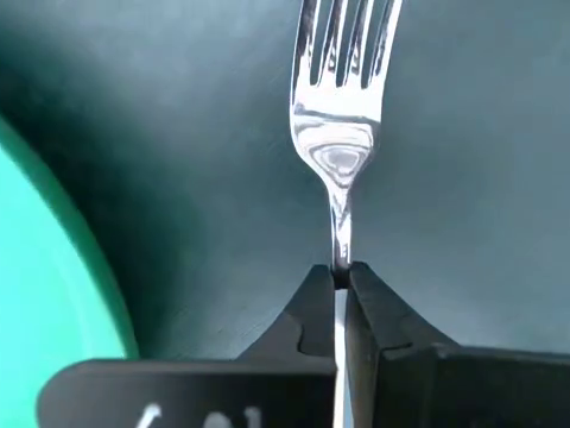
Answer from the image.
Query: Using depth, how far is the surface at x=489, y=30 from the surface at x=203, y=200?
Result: Approx. 110mm
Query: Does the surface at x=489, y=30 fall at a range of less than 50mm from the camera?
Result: Nope
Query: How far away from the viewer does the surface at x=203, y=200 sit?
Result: Approx. 139mm
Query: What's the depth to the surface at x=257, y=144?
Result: Approx. 133mm
